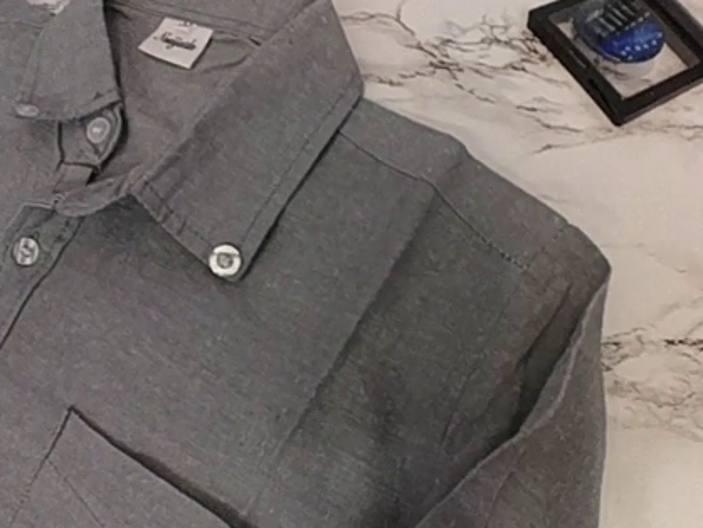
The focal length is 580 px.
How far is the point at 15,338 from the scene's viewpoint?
0.696ft

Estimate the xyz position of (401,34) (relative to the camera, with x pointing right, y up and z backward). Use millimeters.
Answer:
(22, 107, -256)

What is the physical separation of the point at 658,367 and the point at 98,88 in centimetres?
27.3

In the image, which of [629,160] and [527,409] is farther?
[629,160]

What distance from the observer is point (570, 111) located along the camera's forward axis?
0.774ft

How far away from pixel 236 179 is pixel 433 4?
13.3cm

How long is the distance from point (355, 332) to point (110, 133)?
0.145 meters

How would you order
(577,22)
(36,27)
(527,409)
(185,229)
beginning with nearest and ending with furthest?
1. (527,409)
2. (185,229)
3. (577,22)
4. (36,27)

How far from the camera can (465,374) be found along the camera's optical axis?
19.8 centimetres

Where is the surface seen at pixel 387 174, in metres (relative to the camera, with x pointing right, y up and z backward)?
(0.014, 0.036, -0.230)

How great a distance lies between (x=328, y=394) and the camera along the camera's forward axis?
0.198 m

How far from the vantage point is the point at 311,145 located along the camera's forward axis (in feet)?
0.760

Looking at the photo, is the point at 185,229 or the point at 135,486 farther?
the point at 185,229

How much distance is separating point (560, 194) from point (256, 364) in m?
0.136

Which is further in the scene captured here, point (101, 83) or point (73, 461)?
point (101, 83)

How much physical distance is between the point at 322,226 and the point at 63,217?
115 mm

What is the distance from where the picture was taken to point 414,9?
262 millimetres

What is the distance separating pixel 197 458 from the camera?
0.193 m

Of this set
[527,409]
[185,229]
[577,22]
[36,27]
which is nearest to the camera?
[527,409]

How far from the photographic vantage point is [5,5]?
0.294 metres

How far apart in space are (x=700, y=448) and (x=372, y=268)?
14.3cm

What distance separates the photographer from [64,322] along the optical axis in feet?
0.703

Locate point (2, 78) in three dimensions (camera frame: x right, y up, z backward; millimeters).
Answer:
(-193, 103, -271)
